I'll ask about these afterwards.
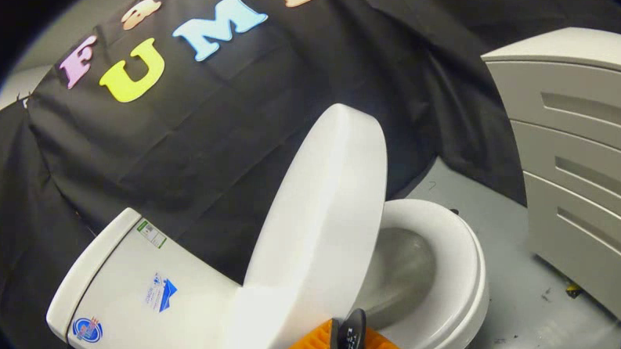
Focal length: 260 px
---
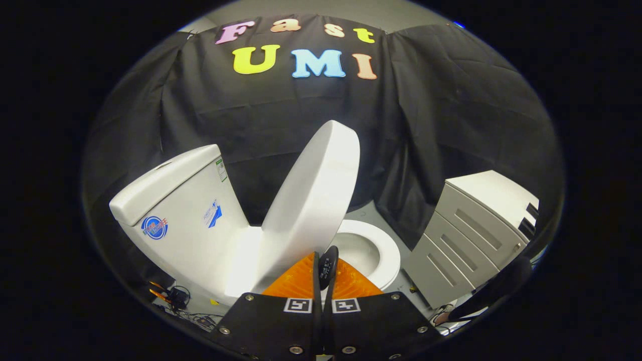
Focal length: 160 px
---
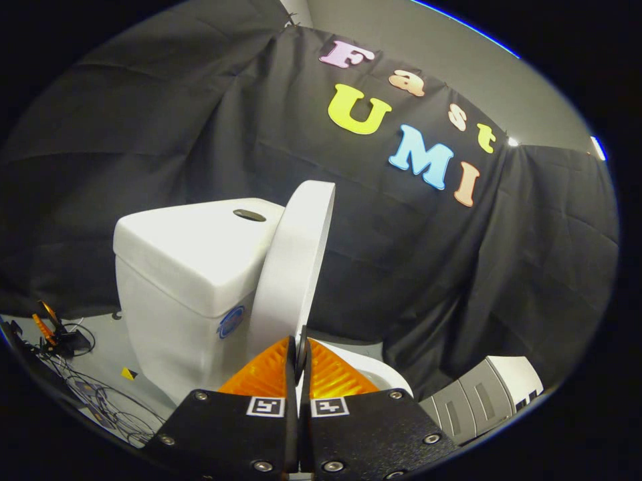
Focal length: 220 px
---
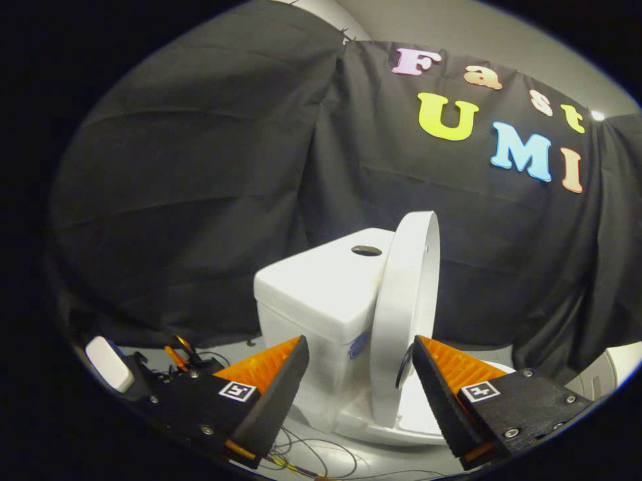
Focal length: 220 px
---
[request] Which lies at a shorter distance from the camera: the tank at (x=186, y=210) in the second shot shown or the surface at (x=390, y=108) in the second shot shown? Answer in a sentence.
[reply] The tank at (x=186, y=210) in the second shot shown is closer.
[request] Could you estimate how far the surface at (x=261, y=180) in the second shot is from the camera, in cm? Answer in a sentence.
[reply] I'd estimate 96.9 centimetres.
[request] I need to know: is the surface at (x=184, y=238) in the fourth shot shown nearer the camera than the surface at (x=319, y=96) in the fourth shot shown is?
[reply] Yes.
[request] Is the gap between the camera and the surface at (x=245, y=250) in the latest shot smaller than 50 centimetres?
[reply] No.
